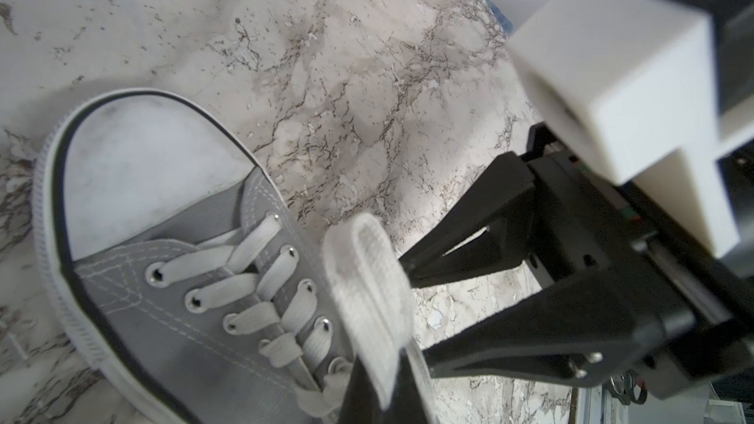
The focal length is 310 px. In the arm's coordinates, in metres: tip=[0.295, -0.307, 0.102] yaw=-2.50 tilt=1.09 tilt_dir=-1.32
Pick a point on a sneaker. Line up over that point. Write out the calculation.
Sneaker: at (181, 267)
Spot straight below the gripper: (324, 362)
Offset right in the image: about -0.056 m
Offset up in the image: about 0.028 m
Image right, in the arm's axes = (cos(yaw), sin(yaw)) = (cos(-2.50), sin(-2.50)) = (-0.801, -0.598)
Image up, in the arm's axes = (-sin(yaw), cos(yaw)) = (0.598, -0.801)
Move = offset right * image right + offset up * image up = -0.056 * (-0.801, -0.598) + 0.028 * (0.598, -0.801) = (0.062, 0.011) m
Target = tip + move = (0.295, -0.307) + (0.062, 0.011) = (0.357, -0.296) m
Length of the move = sqrt(0.062^2 + 0.011^2) = 0.063 m
Lined up already (within 0.02 m)? 0.063 >= 0.02, so no
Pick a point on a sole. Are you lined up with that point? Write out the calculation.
Sole: at (87, 337)
Spot straight below the gripper: (324, 362)
Offset right in the image: about -0.077 m
Offset up in the image: about 0.007 m
Image right, in the arm's axes = (cos(yaw), sin(yaw)) = (cos(-2.50), sin(-2.50)) = (-0.801, -0.598)
Image up, in the arm's axes = (-sin(yaw), cos(yaw)) = (0.598, -0.801)
Move = offset right * image right + offset up * image up = -0.077 * (-0.801, -0.598) + 0.007 * (0.598, -0.801) = (0.066, 0.040) m
Target = tip + move = (0.295, -0.307) + (0.066, 0.040) = (0.361, -0.267) m
Length of the move = sqrt(0.066^2 + 0.040^2) = 0.077 m
Lined up (within 0.02 m)? 0.077 >= 0.02, so no
